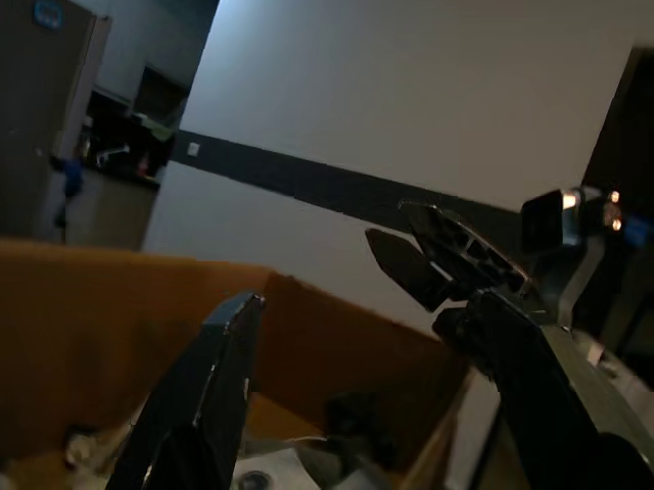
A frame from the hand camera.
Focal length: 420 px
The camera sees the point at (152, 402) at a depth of 7.1 centimetres.
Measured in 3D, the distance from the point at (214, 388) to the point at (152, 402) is 1.0 centimetres.
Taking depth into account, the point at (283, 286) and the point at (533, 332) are 49.6 centimetres apart.
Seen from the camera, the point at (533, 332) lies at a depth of 8.5 centimetres.
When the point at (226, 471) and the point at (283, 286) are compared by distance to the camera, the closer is the point at (226, 471).
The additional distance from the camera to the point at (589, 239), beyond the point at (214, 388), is 14.6 centimetres.
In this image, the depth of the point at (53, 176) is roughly 112.0 centimetres.
